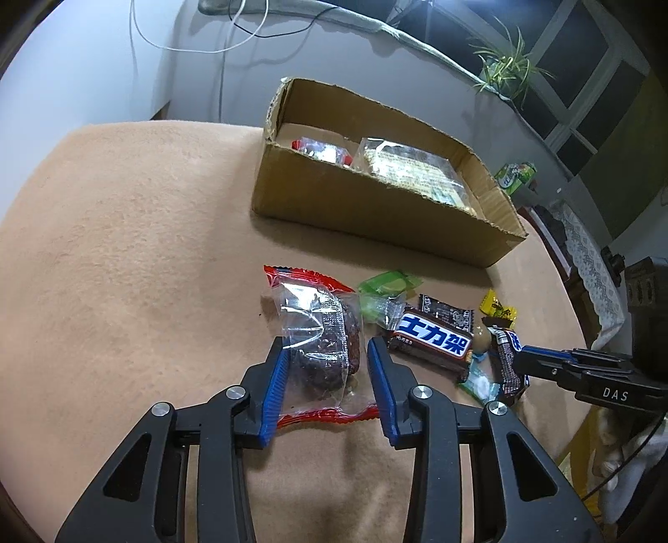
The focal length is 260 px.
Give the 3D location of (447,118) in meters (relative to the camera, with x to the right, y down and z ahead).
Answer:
(0.353, -0.470, 0.597)

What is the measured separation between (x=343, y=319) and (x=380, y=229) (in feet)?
0.336

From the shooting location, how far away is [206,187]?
17.5 cm

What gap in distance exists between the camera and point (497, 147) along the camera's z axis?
0.670 meters

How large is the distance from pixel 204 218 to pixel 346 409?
5.83 inches

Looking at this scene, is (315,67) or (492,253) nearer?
(492,253)

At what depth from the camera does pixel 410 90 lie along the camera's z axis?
526mm

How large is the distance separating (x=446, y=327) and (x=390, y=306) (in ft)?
0.143

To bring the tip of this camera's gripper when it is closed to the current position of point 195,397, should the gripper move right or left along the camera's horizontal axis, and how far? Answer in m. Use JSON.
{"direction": "left", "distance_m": 0.065}

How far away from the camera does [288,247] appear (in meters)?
0.172

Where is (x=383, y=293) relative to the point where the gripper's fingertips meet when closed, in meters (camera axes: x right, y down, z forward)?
(0.037, -0.024, 0.039)

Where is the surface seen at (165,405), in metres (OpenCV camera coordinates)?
(-0.052, 0.041, 0.062)

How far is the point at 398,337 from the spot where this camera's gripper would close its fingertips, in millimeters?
45

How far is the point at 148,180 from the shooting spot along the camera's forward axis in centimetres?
15.9

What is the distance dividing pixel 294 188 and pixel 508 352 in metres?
0.208

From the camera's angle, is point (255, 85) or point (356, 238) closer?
point (356, 238)

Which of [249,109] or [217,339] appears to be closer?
[217,339]

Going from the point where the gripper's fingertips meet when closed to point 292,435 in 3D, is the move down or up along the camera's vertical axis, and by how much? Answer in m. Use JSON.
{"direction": "down", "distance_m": 0.044}

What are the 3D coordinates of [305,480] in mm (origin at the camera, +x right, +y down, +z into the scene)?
(-12, 101, 98)

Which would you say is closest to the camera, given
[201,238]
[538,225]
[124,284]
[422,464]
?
[422,464]

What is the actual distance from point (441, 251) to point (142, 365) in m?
0.237

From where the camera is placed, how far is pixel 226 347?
0.123 metres

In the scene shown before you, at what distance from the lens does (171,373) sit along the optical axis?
10.4 cm

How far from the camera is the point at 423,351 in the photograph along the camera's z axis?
14.9 cm

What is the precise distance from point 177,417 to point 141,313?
79mm

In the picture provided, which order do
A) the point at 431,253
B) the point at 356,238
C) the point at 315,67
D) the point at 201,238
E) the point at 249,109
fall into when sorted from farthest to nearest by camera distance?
the point at 249,109
the point at 315,67
the point at 431,253
the point at 356,238
the point at 201,238

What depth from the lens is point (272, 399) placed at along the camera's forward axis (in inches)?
3.00
